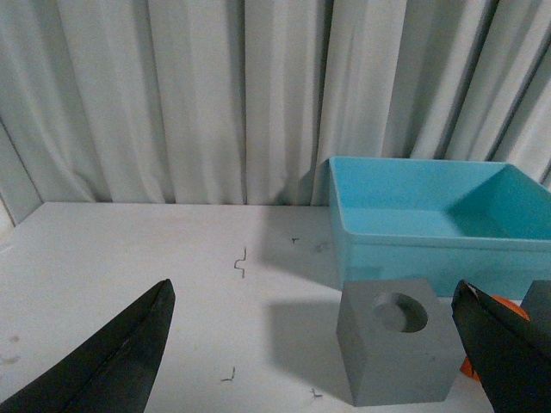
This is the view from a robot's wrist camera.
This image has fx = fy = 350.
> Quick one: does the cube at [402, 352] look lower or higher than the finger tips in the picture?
lower
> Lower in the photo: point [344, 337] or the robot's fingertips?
point [344, 337]
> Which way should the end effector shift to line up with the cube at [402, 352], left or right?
right
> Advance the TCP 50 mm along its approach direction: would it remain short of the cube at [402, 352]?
yes
